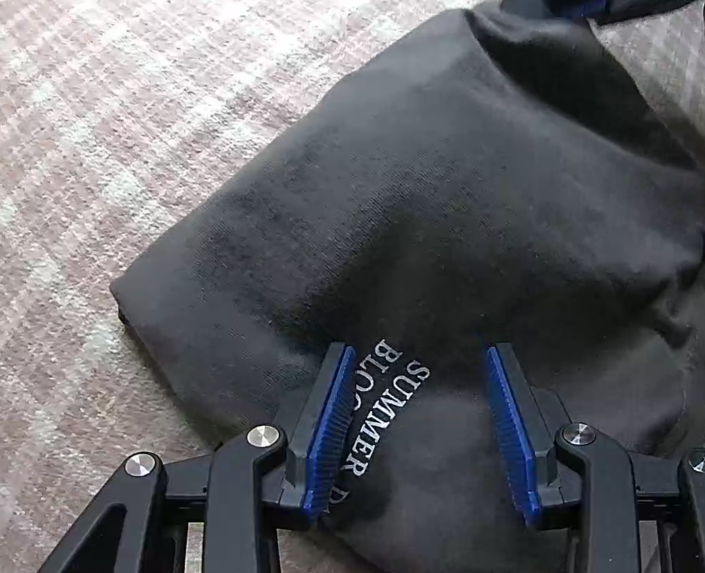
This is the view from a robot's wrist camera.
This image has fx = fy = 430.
[INFO] the surface at 121,344 to the surface at 380,158 straight line: 0.132 meters.
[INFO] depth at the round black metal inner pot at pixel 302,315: No round black metal inner pot in view.
[INFO] camera range gap the surface at 683,32 over the surface at 477,97: 0.128 meters.
